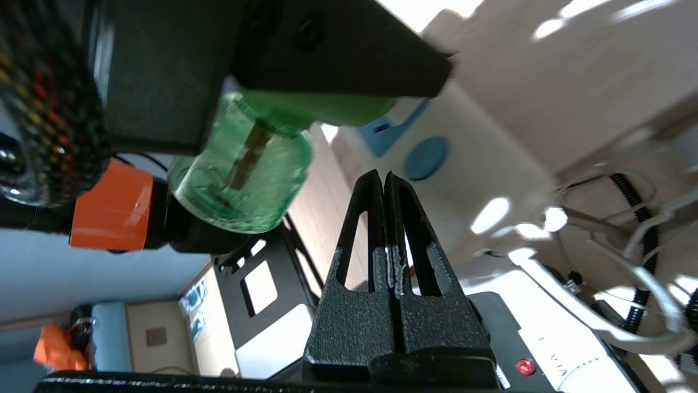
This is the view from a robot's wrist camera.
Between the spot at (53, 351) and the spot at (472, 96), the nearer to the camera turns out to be the spot at (472, 96).
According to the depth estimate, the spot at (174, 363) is 1.47 m from the camera.
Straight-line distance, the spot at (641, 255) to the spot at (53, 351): 1.79 m.
